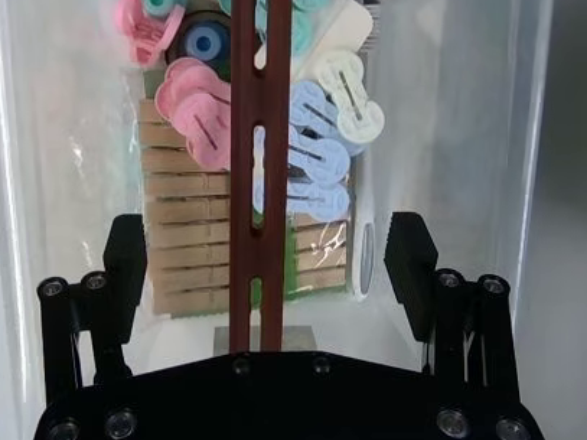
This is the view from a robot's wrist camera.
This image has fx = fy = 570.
point x=349, y=316 depth estimate (metres): 0.390
camera depth of point x=68, y=372 (metres): 0.133
point x=581, y=198 distance from lens (metres): 1.017
measured depth of point x=368, y=371 (metres): 0.126
viewer distance to point x=181, y=195 (metres): 0.332
